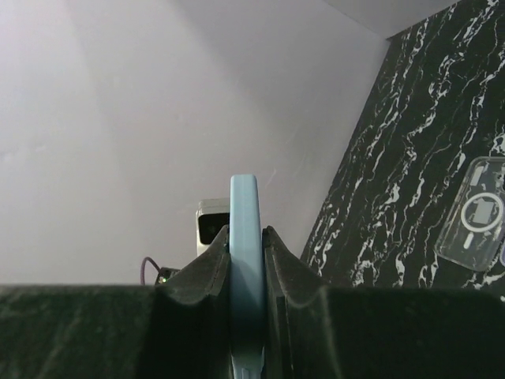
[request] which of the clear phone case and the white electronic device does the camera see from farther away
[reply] The clear phone case is deeper.
